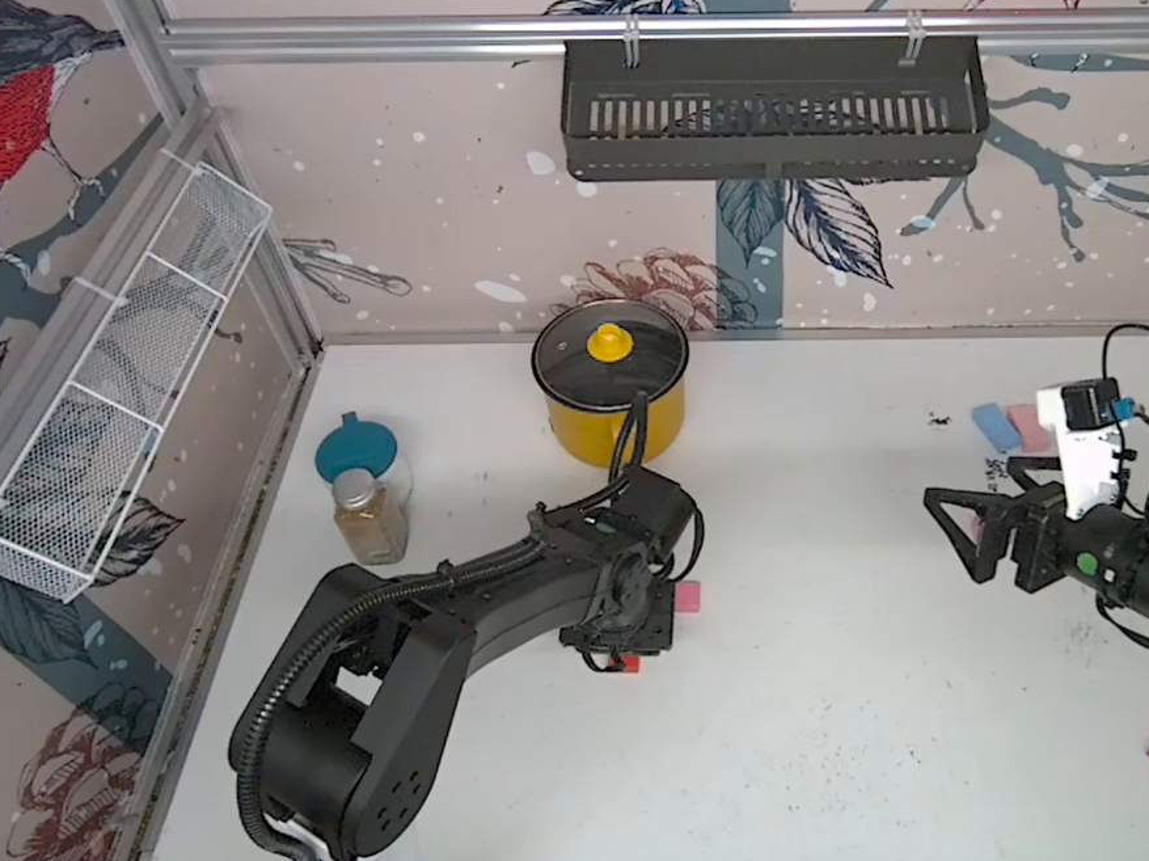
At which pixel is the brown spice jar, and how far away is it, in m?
(371, 509), 0.964 m
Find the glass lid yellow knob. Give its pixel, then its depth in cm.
(596, 355), 103.5 cm
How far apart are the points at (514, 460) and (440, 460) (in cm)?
8.7
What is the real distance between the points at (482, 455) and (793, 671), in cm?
43.3
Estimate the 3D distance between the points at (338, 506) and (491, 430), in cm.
22.5
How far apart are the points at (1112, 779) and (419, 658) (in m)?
0.68
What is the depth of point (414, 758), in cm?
49.3
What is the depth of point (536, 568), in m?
0.62
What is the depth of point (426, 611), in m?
0.52
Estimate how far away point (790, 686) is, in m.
0.93
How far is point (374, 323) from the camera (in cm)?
126.4
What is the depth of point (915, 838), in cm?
84.1
